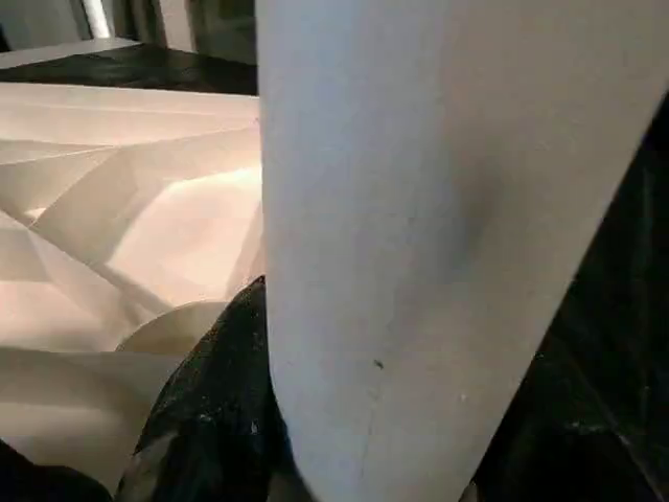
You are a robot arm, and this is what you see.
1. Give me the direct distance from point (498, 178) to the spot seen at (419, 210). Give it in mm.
9 millimeters
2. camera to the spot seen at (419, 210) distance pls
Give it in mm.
45 millimeters
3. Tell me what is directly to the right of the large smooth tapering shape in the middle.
A dark, black area is directly to the right of it.
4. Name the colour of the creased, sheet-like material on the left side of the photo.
It is a creamy white.
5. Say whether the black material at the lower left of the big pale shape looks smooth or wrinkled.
Slightly wrinkled
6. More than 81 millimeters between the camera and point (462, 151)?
No
